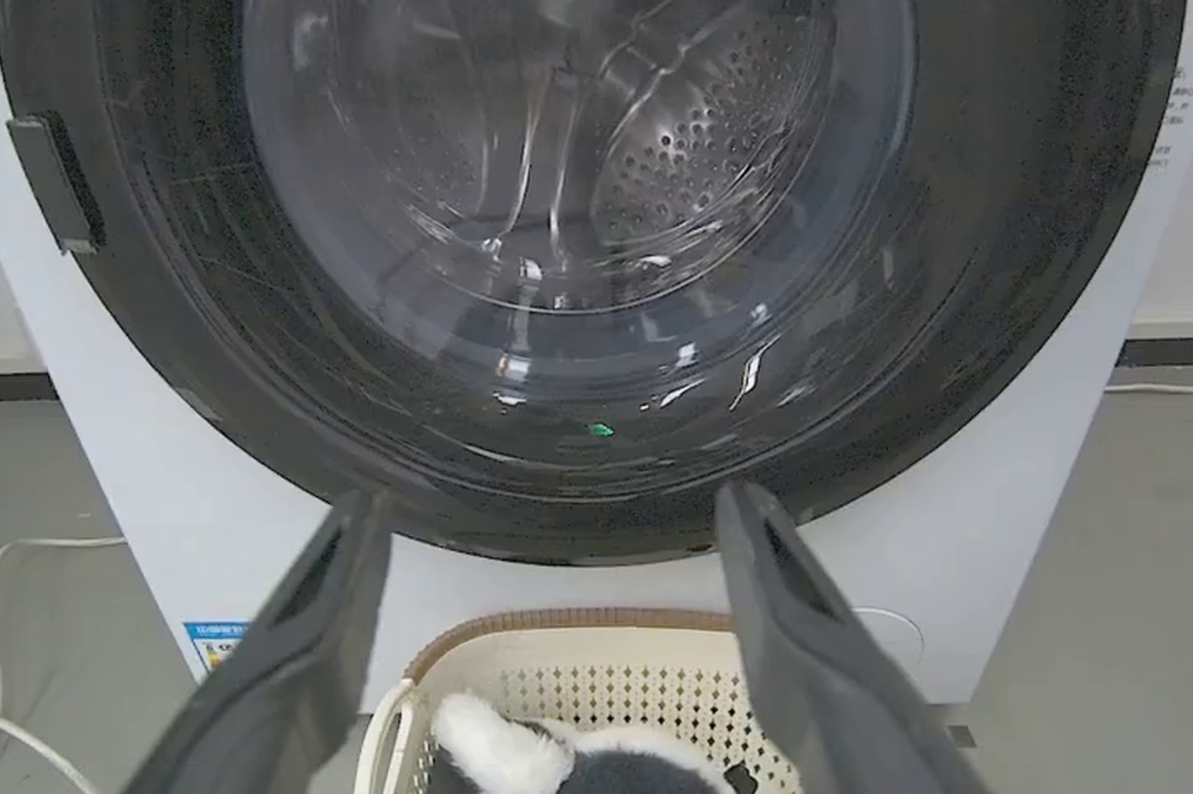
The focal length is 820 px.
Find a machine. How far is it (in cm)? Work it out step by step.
Location: (550, 203)
Opposite edges: (15, 293), (1138, 293)
Span in the image = 1138 - 15 = 1123 px
Actual span: about 59.3 cm
Depth = focal length * actual span / span in the image = 820 * 59.3 / 1123 = 43.3 cm
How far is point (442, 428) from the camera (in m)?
0.444
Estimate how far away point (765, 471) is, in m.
0.435
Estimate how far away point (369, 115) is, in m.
0.402
